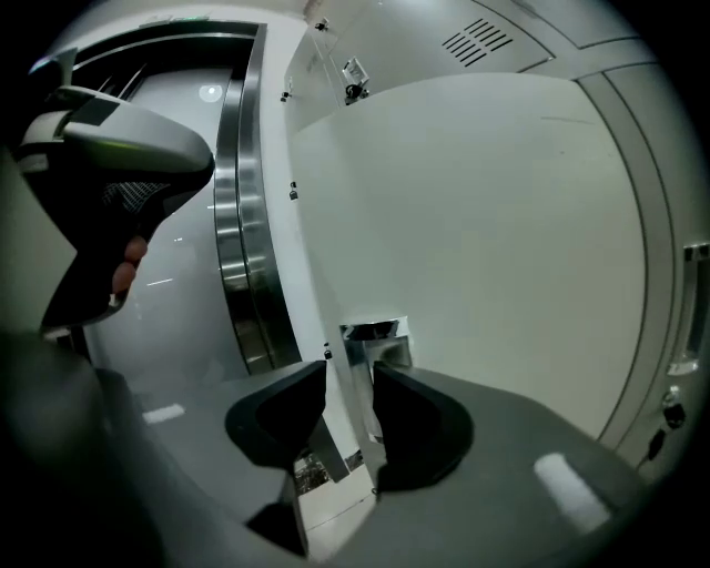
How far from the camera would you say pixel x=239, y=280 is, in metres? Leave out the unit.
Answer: 0.541
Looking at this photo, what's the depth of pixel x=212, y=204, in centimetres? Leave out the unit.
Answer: 51.6
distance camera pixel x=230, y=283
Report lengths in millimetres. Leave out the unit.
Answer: 526
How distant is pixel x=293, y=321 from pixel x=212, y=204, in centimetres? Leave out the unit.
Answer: 57.9
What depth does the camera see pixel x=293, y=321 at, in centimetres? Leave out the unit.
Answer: 45.3
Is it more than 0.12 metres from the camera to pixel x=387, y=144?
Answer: Yes.
